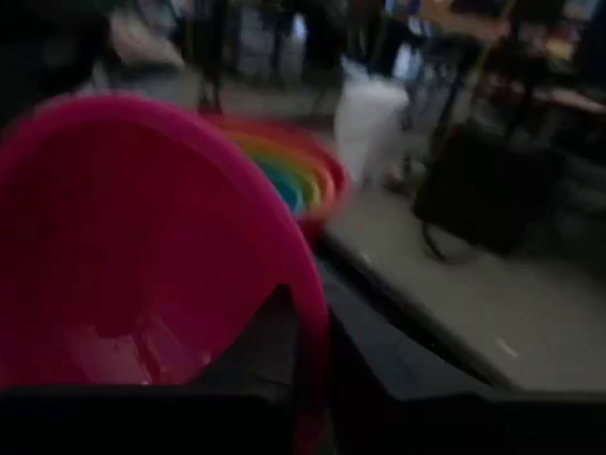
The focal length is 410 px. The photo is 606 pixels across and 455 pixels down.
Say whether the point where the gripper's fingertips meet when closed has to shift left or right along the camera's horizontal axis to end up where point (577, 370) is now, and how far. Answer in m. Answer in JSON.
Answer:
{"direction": "right", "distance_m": 0.953}

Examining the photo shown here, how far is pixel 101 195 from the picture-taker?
0.410ft

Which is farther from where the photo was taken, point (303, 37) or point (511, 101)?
point (303, 37)

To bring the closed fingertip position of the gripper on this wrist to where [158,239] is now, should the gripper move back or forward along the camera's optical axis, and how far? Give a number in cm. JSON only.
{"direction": "forward", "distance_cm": 2.4}

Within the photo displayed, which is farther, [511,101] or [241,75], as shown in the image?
[241,75]

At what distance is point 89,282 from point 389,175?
2560 millimetres

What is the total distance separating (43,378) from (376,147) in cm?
238.4

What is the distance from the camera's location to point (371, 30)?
11.637 feet

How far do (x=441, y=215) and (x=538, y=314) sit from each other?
64.0 centimetres

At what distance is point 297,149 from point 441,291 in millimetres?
1420

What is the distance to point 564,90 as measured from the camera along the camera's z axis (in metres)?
2.389

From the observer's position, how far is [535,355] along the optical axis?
1.534 m

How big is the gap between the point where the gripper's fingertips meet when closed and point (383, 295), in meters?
1.598

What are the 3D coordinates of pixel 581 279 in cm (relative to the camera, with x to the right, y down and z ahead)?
(131.3, 24.9, 206.9)

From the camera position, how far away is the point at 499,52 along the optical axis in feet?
7.414

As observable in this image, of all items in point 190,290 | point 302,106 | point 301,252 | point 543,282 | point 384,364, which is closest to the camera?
point 384,364

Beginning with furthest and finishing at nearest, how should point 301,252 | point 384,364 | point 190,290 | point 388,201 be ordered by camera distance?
point 388,201
point 190,290
point 301,252
point 384,364

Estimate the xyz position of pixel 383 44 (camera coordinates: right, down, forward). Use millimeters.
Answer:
(660, -1523, 3509)

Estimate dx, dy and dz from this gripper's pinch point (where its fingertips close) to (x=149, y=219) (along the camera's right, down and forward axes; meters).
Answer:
(-0.050, -0.022, 0.021)

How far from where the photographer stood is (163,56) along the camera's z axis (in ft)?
7.749

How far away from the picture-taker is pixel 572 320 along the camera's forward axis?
5.814 ft

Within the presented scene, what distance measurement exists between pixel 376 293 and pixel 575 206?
1655 mm

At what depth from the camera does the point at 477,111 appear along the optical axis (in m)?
2.609

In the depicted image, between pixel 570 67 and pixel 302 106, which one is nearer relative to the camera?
pixel 570 67

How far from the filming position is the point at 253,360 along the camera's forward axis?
0.212ft

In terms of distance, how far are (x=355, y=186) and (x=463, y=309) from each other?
1.025 metres

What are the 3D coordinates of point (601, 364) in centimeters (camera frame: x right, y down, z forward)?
(106.8, 49.3, 157.4)
